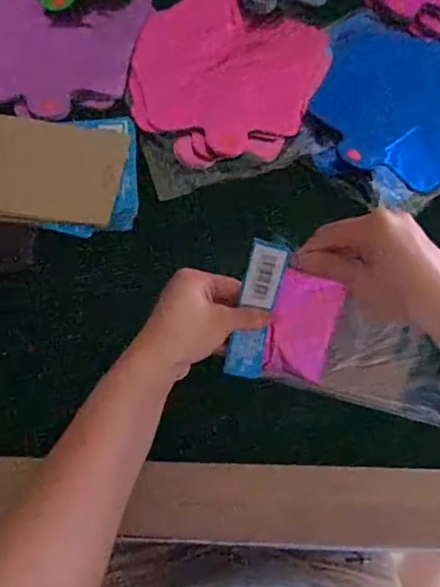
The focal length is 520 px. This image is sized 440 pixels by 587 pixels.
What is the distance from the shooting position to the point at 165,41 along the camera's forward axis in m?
0.61

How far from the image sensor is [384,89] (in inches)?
24.13

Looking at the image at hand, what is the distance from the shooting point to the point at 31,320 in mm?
491

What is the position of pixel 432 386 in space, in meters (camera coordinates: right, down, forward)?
(0.169, 0.074, 0.426)

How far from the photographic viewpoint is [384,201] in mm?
549

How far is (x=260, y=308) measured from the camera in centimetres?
42.8

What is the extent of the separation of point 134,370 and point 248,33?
0.46 m

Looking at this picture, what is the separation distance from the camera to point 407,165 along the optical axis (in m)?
0.57

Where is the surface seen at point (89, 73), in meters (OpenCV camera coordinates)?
(-0.151, -0.252, 0.596)

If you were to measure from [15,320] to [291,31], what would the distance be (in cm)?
46.7

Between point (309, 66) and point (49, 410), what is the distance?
1.566ft

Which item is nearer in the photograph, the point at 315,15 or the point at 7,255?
the point at 7,255

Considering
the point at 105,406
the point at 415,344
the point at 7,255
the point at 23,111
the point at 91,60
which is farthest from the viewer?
the point at 91,60

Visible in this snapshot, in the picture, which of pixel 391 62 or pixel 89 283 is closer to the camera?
pixel 89 283

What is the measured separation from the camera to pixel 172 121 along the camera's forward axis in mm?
558

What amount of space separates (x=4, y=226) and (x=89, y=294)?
0.330 feet

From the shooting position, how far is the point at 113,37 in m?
0.62

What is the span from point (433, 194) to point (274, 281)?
0.817 ft

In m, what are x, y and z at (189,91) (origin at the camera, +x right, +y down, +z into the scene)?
(-0.034, -0.223, 0.578)

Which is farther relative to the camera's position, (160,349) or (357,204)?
(357,204)

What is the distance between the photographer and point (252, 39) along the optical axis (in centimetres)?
62.1

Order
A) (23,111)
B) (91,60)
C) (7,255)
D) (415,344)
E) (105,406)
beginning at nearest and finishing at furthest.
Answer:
1. (105,406)
2. (415,344)
3. (7,255)
4. (23,111)
5. (91,60)

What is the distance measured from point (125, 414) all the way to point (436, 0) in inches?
26.13
